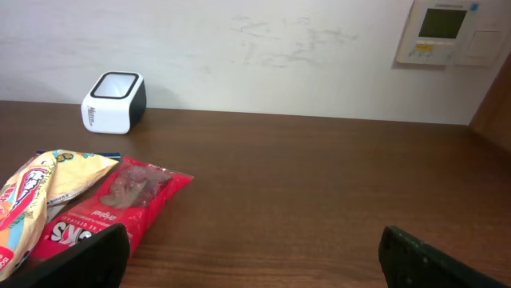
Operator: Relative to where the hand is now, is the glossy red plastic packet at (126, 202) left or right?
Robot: Left
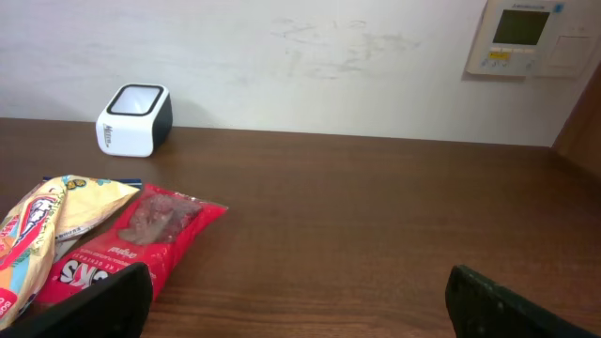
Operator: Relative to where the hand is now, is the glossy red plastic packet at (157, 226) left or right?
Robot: Left
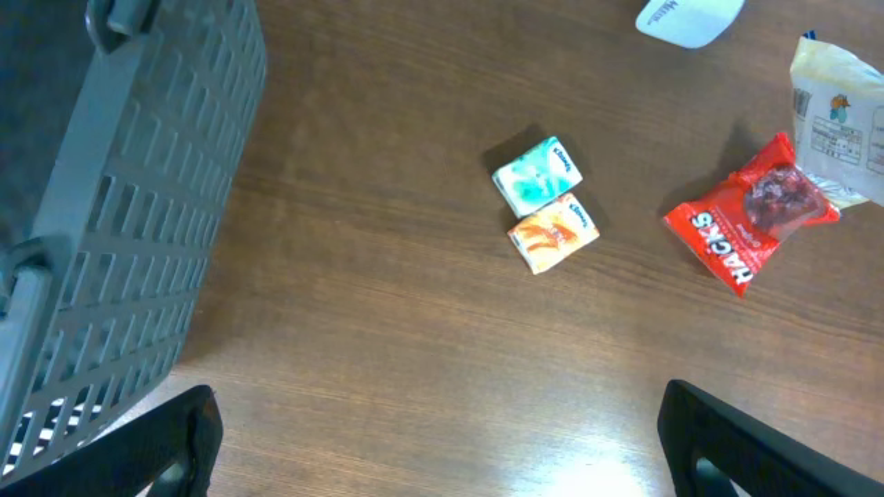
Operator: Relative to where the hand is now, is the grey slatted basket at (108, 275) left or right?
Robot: Left
